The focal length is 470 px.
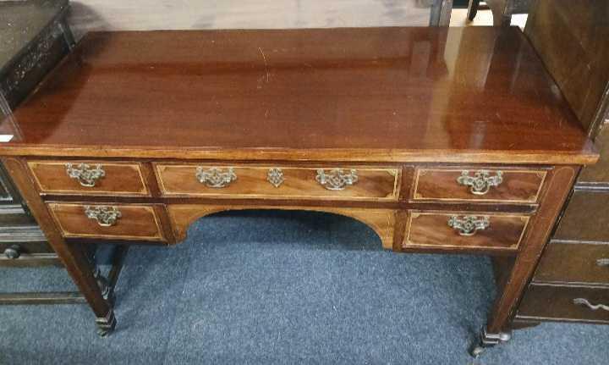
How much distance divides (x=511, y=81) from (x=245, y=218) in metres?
1.05

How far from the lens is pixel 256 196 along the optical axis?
1.02 m

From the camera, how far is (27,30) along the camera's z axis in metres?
1.13

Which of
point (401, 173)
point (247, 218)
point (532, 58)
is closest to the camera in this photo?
point (401, 173)

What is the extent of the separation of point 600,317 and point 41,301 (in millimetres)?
1630

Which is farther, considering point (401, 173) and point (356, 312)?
point (356, 312)

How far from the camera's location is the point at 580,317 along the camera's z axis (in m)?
1.29

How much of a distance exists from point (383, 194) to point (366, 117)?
17cm

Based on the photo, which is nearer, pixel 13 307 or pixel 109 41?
pixel 109 41

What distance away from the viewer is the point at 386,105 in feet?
3.27

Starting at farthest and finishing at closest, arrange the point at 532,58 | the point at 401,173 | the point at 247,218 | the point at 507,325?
the point at 247,218 → the point at 507,325 → the point at 532,58 → the point at 401,173

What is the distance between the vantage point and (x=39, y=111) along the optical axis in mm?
1022

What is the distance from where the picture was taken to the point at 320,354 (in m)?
1.36

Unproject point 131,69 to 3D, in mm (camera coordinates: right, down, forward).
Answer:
(-427, -279, 1148)

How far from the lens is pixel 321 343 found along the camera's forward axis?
4.54ft

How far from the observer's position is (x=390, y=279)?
5.06 ft

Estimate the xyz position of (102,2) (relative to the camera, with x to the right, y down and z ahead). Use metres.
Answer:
(-0.57, -0.51, 1.32)

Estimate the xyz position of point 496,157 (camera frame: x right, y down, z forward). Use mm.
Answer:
(362, -46, 876)

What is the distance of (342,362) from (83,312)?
84cm

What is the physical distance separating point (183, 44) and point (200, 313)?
2.67 feet

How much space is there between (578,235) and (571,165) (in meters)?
0.28

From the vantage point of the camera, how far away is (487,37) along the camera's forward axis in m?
1.20
